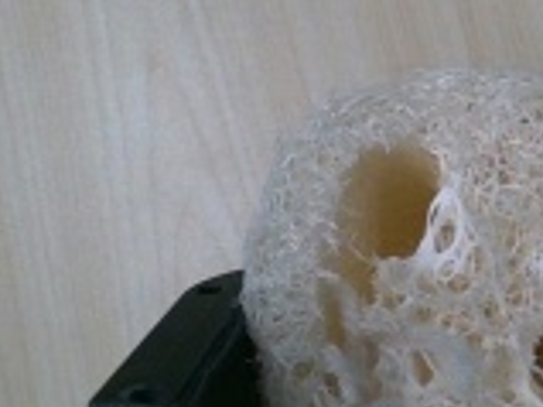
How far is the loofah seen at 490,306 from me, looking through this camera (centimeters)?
In this image, the depth of the loofah seen at 490,306 is roughly 7.1 cm.
